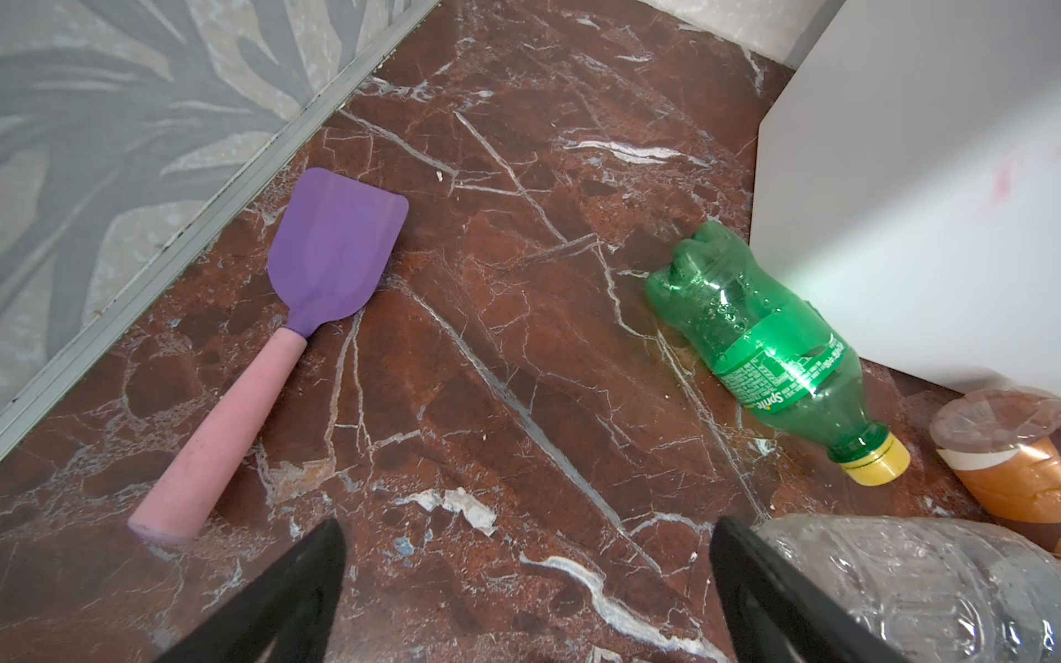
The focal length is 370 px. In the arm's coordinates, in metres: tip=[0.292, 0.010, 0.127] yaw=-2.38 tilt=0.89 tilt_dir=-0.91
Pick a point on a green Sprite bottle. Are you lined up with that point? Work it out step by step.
Green Sprite bottle: pixel (763, 338)
Spot straight below the gripper: (497, 524)
Error right in the image ≈ 0.137 m
Error up in the image ≈ 0.084 m
Image right, in the arm's axes = (cos(yaw), sin(yaw)) = (cos(-2.38), sin(-2.38)) = (-0.724, -0.690)
Image up, in the arm's axes = (-sin(yaw), cos(yaw)) = (0.690, -0.724)
Move = error right × image right + error up × image up = 0.137 × (-0.724, -0.690) + 0.084 × (0.690, -0.724) = (-0.041, -0.155) m
Target = tip + move = (0.292, 0.010) + (-0.041, -0.155) = (0.251, -0.145) m
Distance to move = √((-0.041)² + (-0.155)²) = 0.160 m
Lined up (within 0.02 m)? 0.160 ≥ 0.02, so no
